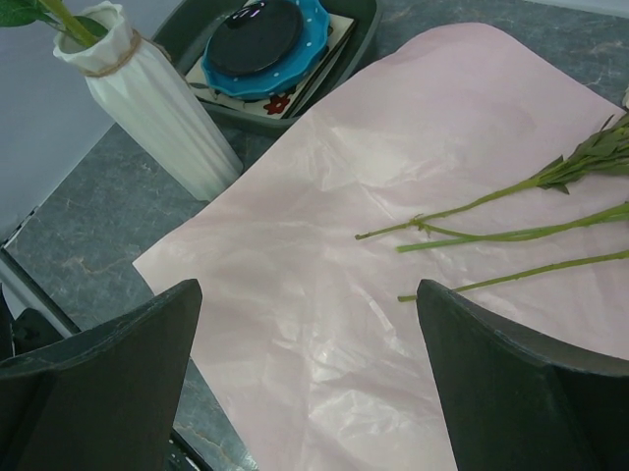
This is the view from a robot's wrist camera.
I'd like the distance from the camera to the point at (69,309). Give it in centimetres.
51.0 cm

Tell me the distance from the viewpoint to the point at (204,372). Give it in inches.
15.7 in

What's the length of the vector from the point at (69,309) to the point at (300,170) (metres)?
0.362 m

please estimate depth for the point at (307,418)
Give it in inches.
14.7 in

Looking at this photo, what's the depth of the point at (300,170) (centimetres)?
46.6 cm

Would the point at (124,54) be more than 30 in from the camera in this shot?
Nope

